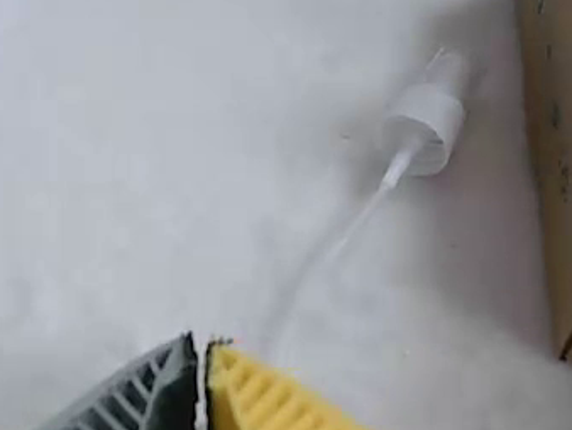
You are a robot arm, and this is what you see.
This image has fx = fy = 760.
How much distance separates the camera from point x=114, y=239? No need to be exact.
22 centimeters.
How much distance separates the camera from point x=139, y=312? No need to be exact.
21 centimeters.
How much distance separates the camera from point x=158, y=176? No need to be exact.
24 centimeters.
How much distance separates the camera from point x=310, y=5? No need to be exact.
28 centimeters.
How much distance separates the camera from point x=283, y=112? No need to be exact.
25 centimeters.
